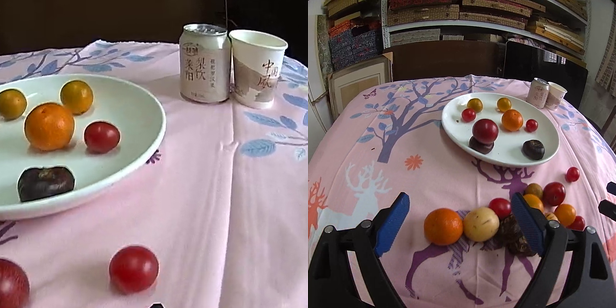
I'd like the distance from the camera to the white paper cup seen at 258,76. (in mm) No need to be exact. Answer: Maybe 382 millimetres.
How distant is the pink drink can seen at 203,69 from the white paper cup seen at 258,76 (mm)? No need to be exact. Answer: Straight line: 67 millimetres.
Please tell me whether the spot at pixel 293,146 or the pink drink can seen at 203,69 is farther from the camera. Answer: I'd go with the pink drink can seen at 203,69.
Tell me how far it is between the spot at pixel 251,192 and the spot at pixel 169,214. (in mm) No need to be exact. Answer: Looks like 75 millimetres.
How far off is the spot at pixel 169,214 from whoever took this picture (mm)? No need to be exact. Answer: 253 millimetres, roughly.
